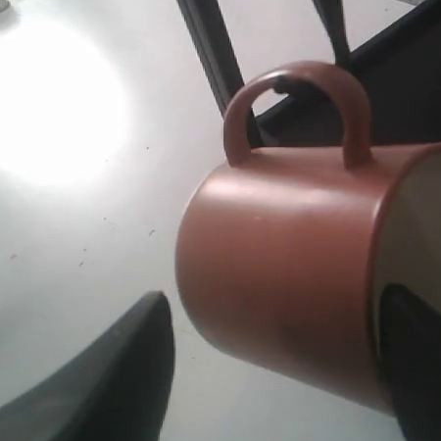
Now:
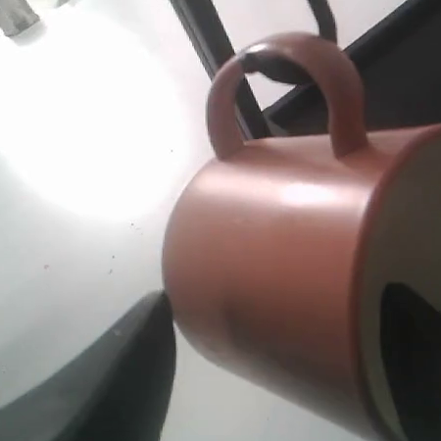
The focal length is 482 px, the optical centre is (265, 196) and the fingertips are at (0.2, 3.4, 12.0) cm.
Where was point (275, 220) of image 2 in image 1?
[294, 223]
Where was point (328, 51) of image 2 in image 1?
[345, 79]
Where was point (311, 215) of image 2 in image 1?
[328, 218]
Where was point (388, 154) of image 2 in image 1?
[391, 167]
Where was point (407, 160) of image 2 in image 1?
[408, 173]
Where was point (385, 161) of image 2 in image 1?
[390, 173]
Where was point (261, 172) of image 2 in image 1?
[276, 179]
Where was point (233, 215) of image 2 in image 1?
[252, 216]
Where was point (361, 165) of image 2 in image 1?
[368, 176]
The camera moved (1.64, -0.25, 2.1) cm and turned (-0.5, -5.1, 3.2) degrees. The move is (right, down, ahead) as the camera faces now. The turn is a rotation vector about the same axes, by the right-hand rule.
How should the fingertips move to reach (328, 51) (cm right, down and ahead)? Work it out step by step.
In image 1: (345, 79)
Lens distortion: small
Without the rotation = (345, 79) rotated by (0.5, 5.1, -3.2) degrees = (383, 67)
Parallax in x = 383 - 328 = 55 px
Pixels from centre = 383 - 265 = 118 px
Depth = (focal length × move right - pixels from centre × move ahead) / parallax = (482 × 1.64 - 118 × 2.1) / 55 = (790.48 - 247.8) / 55 = 542.68 / 55 = 9.9 cm
Right of the camera = (x - centre x) × depth / focal length = (328 - 265) × 9.9 / 482 = 1.3 cm
Down from the camera = (y - centre y) × depth / focal length = (51 - 196) × 9.9 / 482 = -3.0 cm
Offset = (right, down, depth) - fingertips = (1.3, -3.0, 9.9) - (0.2, 3.4, 12.0) = (1.1, -6.4, -2.1) cm
Between the fingers? no
